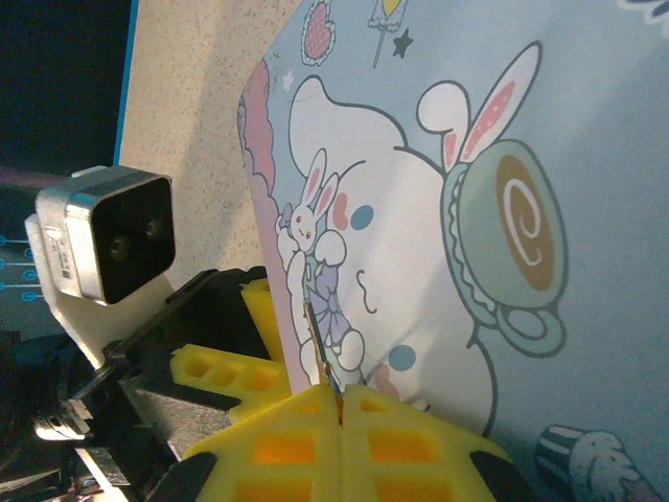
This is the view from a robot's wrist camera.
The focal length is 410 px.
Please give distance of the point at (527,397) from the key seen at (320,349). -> The distance is about 5.6 centimetres.
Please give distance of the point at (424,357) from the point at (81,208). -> The distance is about 11.6 centimetres.
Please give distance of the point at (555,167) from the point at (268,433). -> The distance is about 6.6 centimetres.
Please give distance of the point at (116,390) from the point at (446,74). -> The distance is about 15.4 centimetres.
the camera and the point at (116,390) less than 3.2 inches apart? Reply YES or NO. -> NO
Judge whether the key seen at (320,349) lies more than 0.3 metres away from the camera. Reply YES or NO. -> NO
